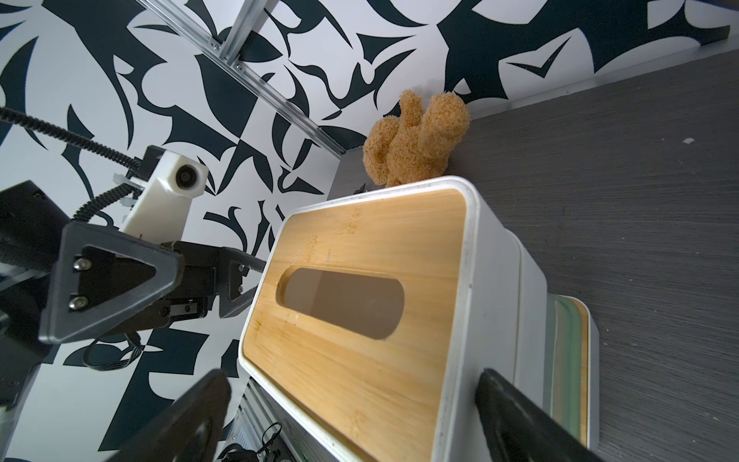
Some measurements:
How far must the arm move sideways so the gripper is aligned with the sage green box at [559, 352]? A rough figure will do. Answer: 16 centimeters to the right
After going 10 centimeters forward, am I still short of the white tissue box at [359, 240]? Return a boolean. Answer: false
Measured only along the gripper's pointing direction, how far away from the fingertips is the sage green box at [559, 352]? A rough figure will do. Answer: 8 centimeters
Suppose you drive the end effector forward by 14 centimeters. Would you still come up short of the bamboo-lidded box at [585, 359]? Return a boolean. Answer: false
From what the wrist cam shows, up or down to be dead-on the white tissue box at [359, 240]? Answer: up
Which way is the bamboo-lidded box at [585, 359] from the gripper, left or right? Answer: right
